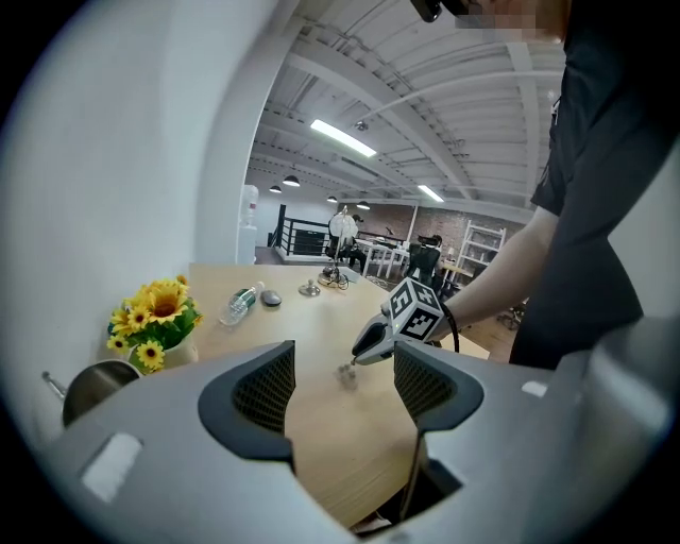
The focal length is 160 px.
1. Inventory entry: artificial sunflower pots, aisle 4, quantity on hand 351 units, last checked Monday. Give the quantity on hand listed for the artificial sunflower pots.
351 units
2. Along the viewing direction, how far away is the spot @ (x=345, y=375)? No need to be exact. Don't use digits.
thirty-two centimetres
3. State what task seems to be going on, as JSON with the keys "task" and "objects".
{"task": "using a hand-held gripper to pick up or place a small item on a table", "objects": ["gripper", "small greyish item", "wooden table"]}
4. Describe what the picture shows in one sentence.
A fisheye view past a gripper's open jaws shows a person in dark clothes using another gripper with black-and-white markers at a light wooden table holding yellow flowers, a clear bottle and a few small items, in a large room with a white beamed ceiling.
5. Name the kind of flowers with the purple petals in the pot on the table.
The petals are yellow; they look like sunflowers.
6. Any idea how far the spot at pixel (x=222, y=267) is from the spot at pixel (x=403, y=234)? No need to be exact. Don't use digits.
five hundred twenty-five centimetres
7. Q: distance between the spot at pixel (x=294, y=397) and the spot @ (x=345, y=375)? No need to be exact. Don't use digits.
twelve centimetres
